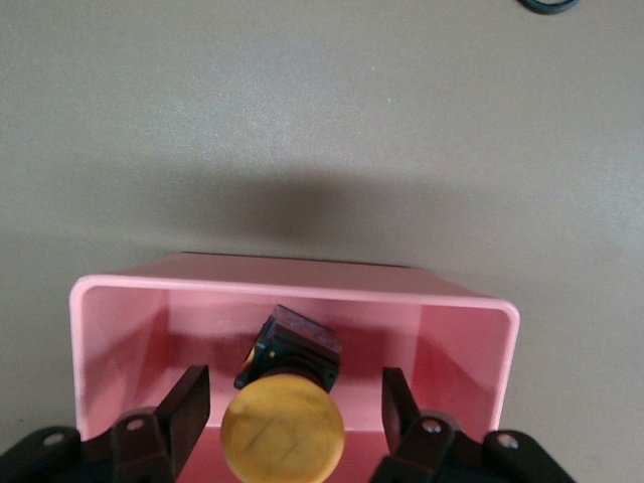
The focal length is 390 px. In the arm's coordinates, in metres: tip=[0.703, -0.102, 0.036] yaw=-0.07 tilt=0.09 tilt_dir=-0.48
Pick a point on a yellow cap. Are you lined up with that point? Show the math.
Yellow cap: at (284, 436)
Going straight down, the gripper lands at: (298, 384)
Error right in the picture: about -0.006 m
Error up in the picture: about 0.009 m (measured in the arm's xy plane; from this camera angle, the point appears below the landing spot)
Picture right, in the arm's axes = (cos(yaw), sin(yaw)) = (cos(-0.07), sin(-0.07)) = (0.998, -0.070)
Picture up, in the arm's axes = (-sin(yaw), cos(yaw)) = (0.070, 0.998)
Move = error right * picture right + error up * picture up = -0.006 * (0.998, -0.070) + 0.009 * (0.070, 0.998) = (-0.005, 0.009) m
Target = tip + move = (0.703, -0.102) + (-0.005, 0.009) = (0.698, -0.093) m
Distance to move = sqrt((-0.005)^2 + 0.009^2) = 0.010 m
Lined up (within 0.02 m)? 0.010 < 0.02, so yes
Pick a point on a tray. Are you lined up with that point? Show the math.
Tray: at (112, 332)
Going straight down, the gripper lands at: (298, 384)
Error right in the picture: about -0.066 m
Error up in the picture: about 0.034 m
Picture right, in the arm's axes = (cos(yaw), sin(yaw)) = (cos(-0.07), sin(-0.07)) = (0.998, -0.070)
Picture up, in the arm's axes = (-sin(yaw), cos(yaw)) = (0.070, 0.998)
Move = error right * picture right + error up * picture up = -0.066 * (0.998, -0.070) + 0.034 * (0.070, 0.998) = (-0.063, 0.039) m
Target = tip + move = (0.703, -0.102) + (-0.063, 0.039) = (0.640, -0.063) m
Distance to move = sqrt((-0.063)^2 + 0.039^2) = 0.074 m
Lined up (within 0.02 m)? 0.074 >= 0.02, so no
